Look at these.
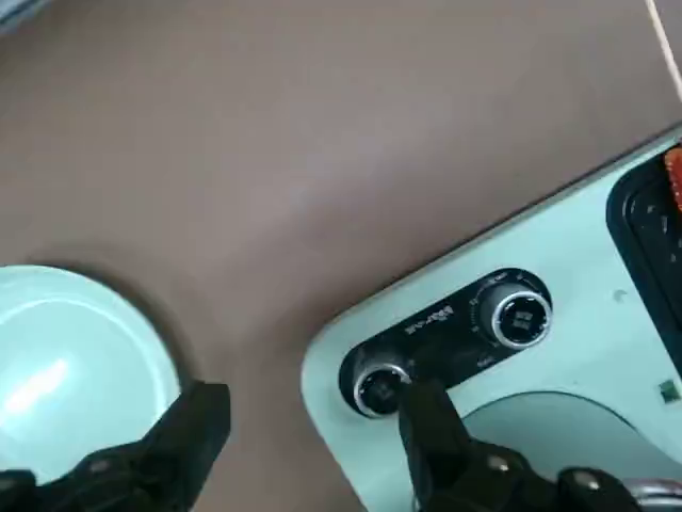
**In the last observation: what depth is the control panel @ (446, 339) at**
22.8 cm or so.

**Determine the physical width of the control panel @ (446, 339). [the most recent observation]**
I'd say 4.8 cm.

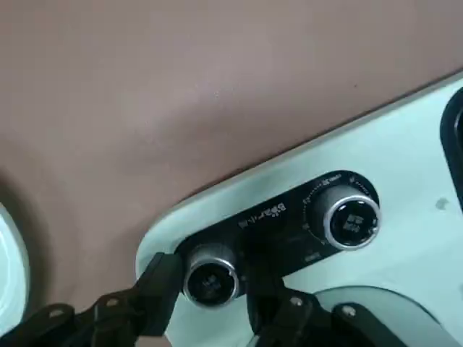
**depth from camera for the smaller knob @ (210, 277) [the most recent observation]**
Depth: 14.4 cm.

